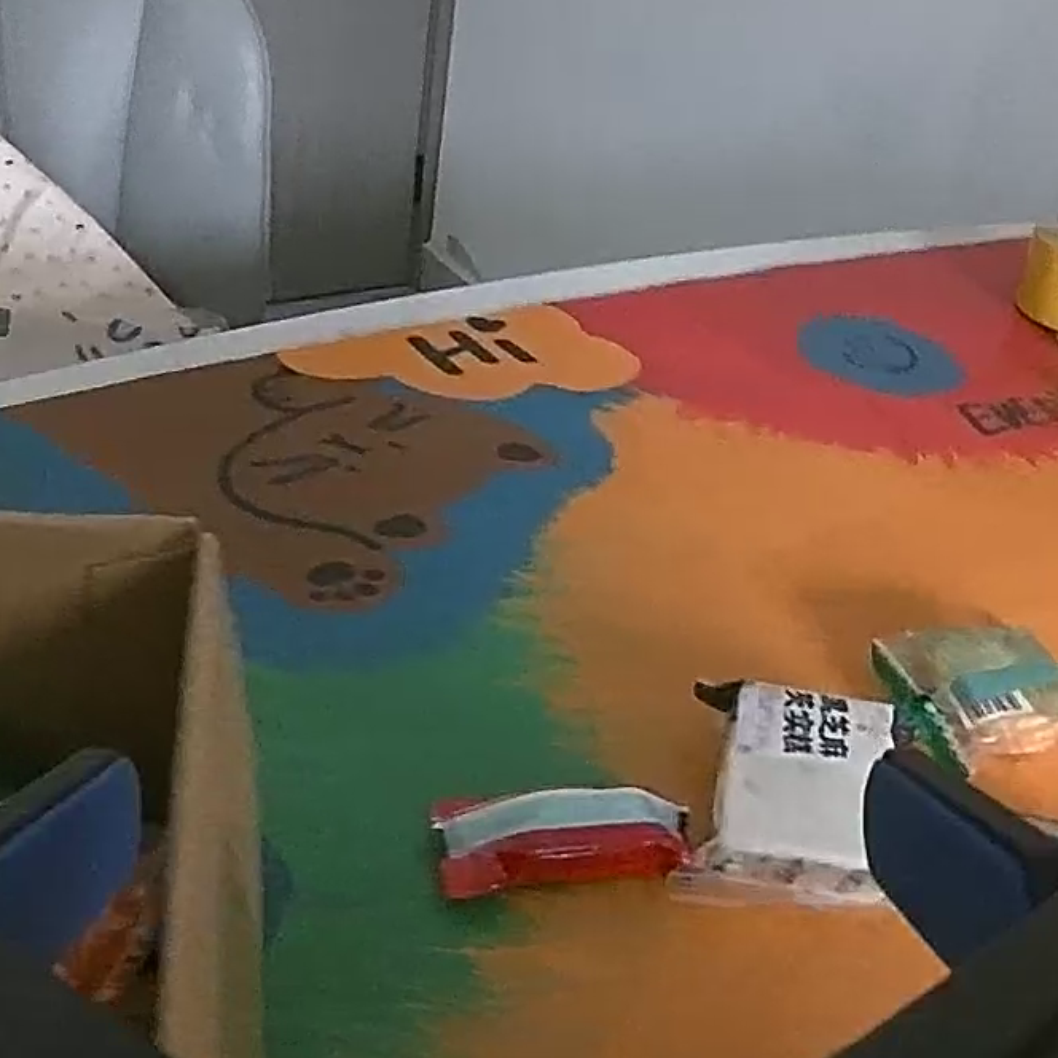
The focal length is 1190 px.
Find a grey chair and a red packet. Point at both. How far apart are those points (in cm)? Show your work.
Grey chair: pixel (8, 117), depth ~ 95.3 cm
Red packet: pixel (558, 842), depth ~ 29.4 cm
Offset across the image ~ 61.5 cm
Depth offset = 95.3 - 29.4 = 65.9 cm
Distance = sqrt(offset across the image**2 + depth offset**2) = sqrt(61.5**2 + 65.9**2) = 90.1 cm
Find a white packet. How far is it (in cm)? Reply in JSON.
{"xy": [797, 786], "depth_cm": 30.8}
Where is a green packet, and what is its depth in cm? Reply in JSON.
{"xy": [972, 690], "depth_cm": 35.1}
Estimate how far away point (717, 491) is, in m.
0.474
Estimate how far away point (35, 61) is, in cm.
94.8
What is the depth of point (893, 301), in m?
0.669
